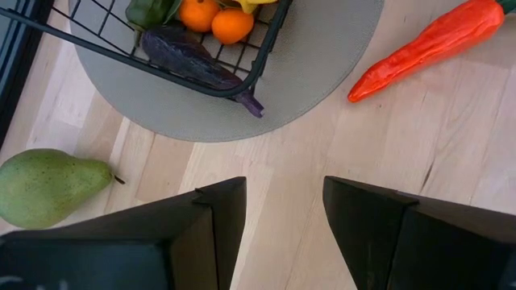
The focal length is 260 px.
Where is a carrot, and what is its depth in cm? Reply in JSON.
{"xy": [463, 28], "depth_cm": 24.5}
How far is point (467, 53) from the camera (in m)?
0.289
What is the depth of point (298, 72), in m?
0.303
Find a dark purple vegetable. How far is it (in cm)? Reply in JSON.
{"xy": [174, 51], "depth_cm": 27.1}
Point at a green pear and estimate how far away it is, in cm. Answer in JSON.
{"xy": [51, 180], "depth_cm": 26.2}
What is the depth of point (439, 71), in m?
0.290
